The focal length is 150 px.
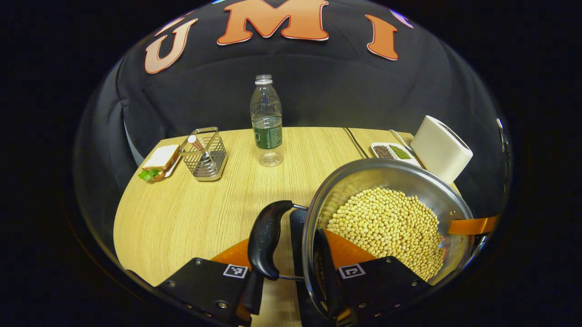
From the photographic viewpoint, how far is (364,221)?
164mm

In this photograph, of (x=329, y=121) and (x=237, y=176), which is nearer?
(x=237, y=176)

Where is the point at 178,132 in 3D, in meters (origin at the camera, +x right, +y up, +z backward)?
(-0.559, 0.190, -0.544)

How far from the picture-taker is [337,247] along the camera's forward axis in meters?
0.094

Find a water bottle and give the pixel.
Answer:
(267,121)

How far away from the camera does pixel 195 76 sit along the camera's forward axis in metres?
0.353

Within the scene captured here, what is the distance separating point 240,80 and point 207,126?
27.3cm

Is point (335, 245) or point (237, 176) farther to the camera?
point (237, 176)

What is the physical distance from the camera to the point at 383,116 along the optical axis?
513mm

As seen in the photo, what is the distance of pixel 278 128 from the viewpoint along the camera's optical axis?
30.5 cm

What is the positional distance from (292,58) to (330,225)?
20.63 inches

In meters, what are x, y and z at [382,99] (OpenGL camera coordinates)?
(0.379, 0.311, -0.452)

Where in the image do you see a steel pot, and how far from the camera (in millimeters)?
[386, 175], 195 millimeters

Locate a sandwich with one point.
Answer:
(159, 163)

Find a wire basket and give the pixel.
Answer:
[205,154]

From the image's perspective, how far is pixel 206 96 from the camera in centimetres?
43.0

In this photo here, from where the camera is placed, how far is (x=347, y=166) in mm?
176

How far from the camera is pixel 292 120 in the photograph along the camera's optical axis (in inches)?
21.63

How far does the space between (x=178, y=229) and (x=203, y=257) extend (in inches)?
4.12

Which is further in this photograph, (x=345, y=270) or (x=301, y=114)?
(x=301, y=114)

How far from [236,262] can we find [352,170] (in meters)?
0.170
